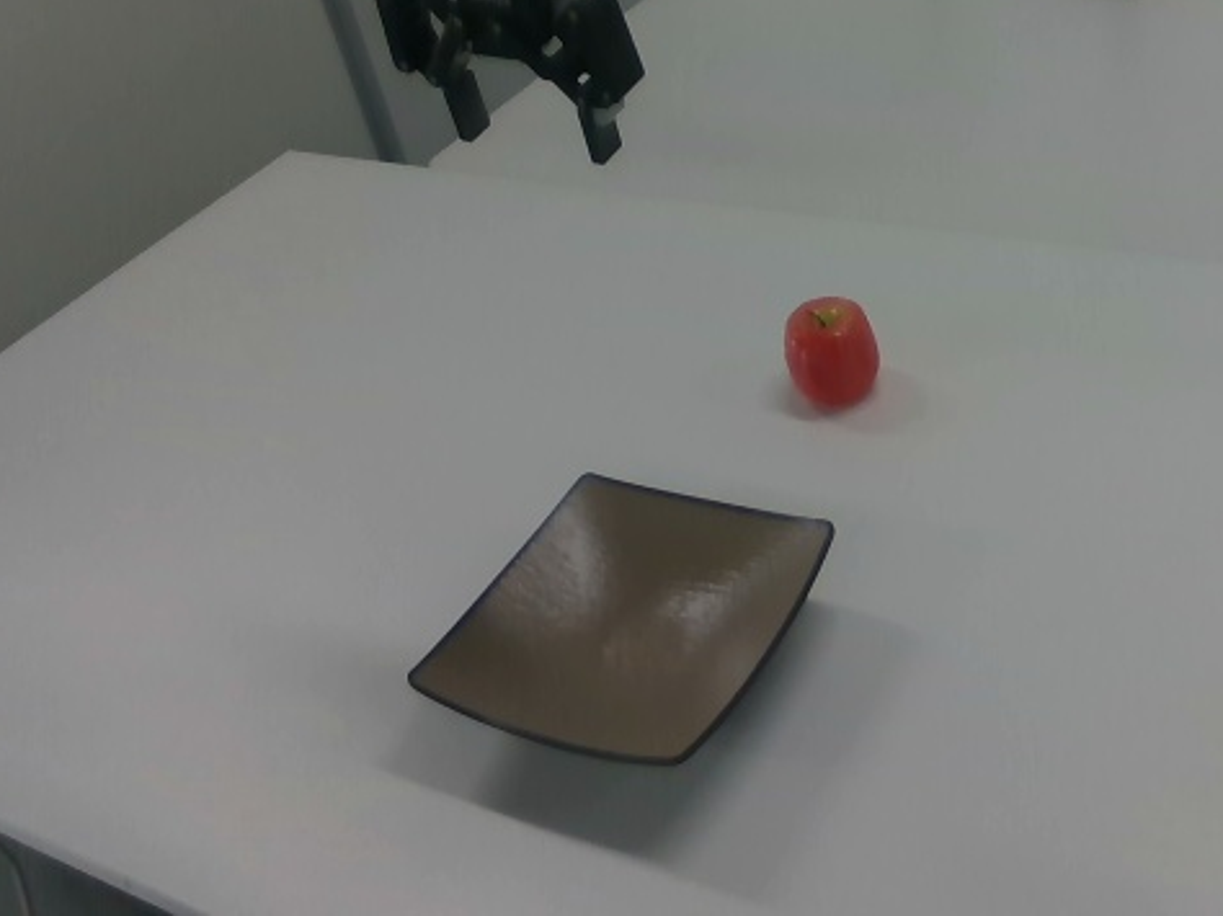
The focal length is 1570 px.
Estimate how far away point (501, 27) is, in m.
0.81
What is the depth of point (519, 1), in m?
0.80
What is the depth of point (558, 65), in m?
0.82
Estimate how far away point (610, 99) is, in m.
0.82
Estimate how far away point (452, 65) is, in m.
0.86
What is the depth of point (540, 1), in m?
0.80
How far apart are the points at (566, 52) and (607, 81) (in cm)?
3.3
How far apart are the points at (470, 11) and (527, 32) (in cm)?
3.5
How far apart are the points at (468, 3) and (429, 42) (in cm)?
7.3
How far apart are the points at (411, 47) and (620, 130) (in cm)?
12.7
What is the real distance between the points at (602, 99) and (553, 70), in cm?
2.9
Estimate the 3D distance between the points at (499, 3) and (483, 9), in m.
0.01
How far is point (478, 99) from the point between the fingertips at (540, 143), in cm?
4.7
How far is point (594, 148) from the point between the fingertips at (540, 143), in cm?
5.0
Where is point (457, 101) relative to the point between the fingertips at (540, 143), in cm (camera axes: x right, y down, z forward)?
-4.6, -2.3, -0.3
